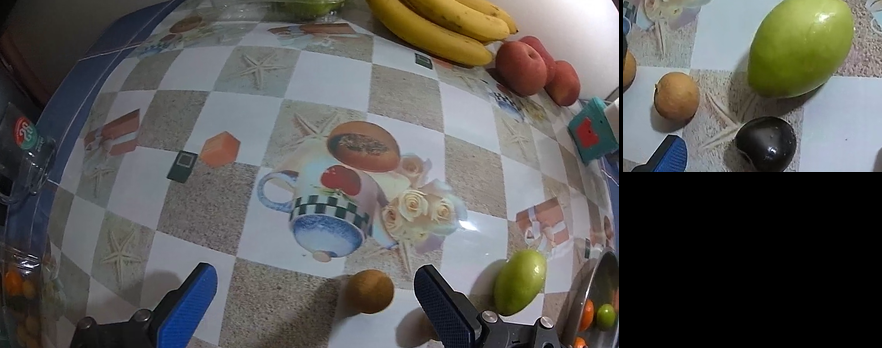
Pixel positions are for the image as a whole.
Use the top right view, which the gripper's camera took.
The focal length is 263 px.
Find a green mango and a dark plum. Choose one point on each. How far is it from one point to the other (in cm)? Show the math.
Green mango: at (800, 44), depth ≈ 10.0 cm
Dark plum: at (766, 152), depth ≈ 10.7 cm
Offset across the image ≈ 4.7 cm
Depth offset = 10.7 - 10.0 = 0.7 cm
Total distance = sqrt(offset across the image^2 + depth offset^2) = sqrt(4.7^2 + 0.7^2) = 4.8 cm
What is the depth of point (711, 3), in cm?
15.3
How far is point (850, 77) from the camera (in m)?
0.129
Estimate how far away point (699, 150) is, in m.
0.133
